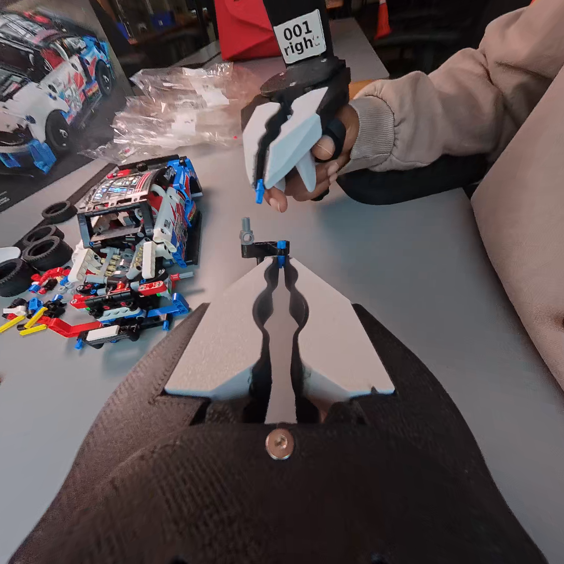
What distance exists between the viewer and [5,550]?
0.139 meters

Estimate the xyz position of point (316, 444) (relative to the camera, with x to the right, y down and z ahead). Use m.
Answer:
(0.007, 0.034, 0.050)

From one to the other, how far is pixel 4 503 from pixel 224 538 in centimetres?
22.8

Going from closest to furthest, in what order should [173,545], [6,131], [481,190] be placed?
[173,545] < [481,190] < [6,131]

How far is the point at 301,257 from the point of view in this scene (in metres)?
0.257

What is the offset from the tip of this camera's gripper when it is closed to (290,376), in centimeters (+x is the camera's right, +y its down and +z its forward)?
(0.7, 8.6, 2.6)

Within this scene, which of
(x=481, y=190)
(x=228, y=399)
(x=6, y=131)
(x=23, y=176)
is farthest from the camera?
(x=23, y=176)

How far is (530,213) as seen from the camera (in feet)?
0.583

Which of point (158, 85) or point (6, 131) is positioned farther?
point (158, 85)

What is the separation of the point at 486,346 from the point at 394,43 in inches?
39.24

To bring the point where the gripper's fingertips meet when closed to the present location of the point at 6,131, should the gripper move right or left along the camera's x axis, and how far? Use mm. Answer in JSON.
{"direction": "left", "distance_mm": 455}

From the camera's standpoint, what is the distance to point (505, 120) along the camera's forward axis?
0.265 metres

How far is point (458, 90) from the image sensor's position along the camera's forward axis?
0.854 feet

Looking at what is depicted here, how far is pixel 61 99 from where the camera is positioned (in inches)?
17.25

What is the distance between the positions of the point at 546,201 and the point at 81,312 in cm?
41.5

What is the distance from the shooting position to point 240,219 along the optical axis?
0.314m

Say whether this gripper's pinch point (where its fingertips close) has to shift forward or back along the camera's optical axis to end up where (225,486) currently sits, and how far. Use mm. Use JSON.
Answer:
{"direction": "back", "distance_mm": 109}

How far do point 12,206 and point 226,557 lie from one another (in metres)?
0.633

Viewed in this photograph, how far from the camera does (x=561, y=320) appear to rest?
148mm

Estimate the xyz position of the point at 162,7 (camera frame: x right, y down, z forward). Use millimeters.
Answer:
(-1669, -3814, 3291)

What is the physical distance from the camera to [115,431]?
0.055m

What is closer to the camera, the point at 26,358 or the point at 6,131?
the point at 26,358

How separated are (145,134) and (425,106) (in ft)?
1.571

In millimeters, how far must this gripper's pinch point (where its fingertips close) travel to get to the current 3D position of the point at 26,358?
260

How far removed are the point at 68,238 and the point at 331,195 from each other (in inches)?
14.74

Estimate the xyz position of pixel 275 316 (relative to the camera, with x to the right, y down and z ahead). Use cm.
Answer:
(-0.6, 3.2, 21.5)
